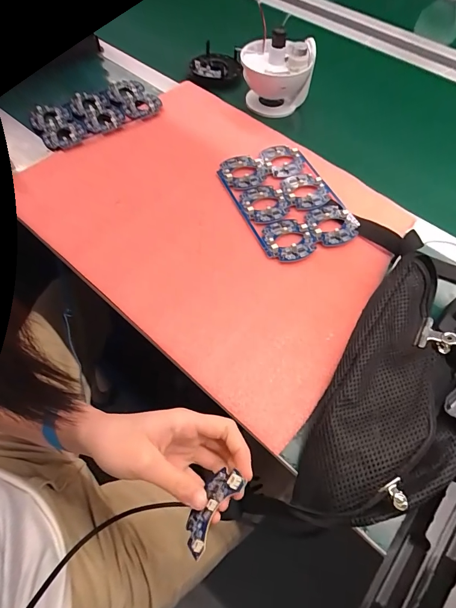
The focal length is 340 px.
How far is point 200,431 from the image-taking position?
0.281 m

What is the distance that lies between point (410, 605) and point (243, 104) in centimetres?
70.1

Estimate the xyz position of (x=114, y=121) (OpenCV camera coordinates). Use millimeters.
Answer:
(-185, -296, 548)

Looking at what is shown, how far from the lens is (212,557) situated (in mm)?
468

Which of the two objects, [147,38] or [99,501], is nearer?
[99,501]

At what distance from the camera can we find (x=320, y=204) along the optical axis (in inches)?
18.82

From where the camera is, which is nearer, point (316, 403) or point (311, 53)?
point (316, 403)

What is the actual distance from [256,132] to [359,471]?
1.678ft

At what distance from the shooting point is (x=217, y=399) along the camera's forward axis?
35.2cm

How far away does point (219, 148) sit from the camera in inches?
21.05

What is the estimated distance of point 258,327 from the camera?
386 mm

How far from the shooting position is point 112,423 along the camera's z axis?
285 mm

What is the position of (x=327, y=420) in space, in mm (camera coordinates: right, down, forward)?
(93, 109, 315)

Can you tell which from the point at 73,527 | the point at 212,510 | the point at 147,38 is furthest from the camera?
the point at 147,38

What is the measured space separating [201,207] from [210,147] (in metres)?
0.129

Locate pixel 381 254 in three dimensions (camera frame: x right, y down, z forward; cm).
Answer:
(20.3, -6.6, 44.7)

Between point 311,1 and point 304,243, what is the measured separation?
30.13 inches

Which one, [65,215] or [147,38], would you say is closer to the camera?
[65,215]

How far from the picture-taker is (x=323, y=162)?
527mm

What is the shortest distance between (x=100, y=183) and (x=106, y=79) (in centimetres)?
28.1

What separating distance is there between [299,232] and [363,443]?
10.48 inches

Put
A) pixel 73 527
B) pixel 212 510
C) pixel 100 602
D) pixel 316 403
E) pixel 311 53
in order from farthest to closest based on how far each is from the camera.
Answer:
pixel 311 53 > pixel 73 527 > pixel 100 602 > pixel 316 403 > pixel 212 510

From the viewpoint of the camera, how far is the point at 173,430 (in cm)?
27.1
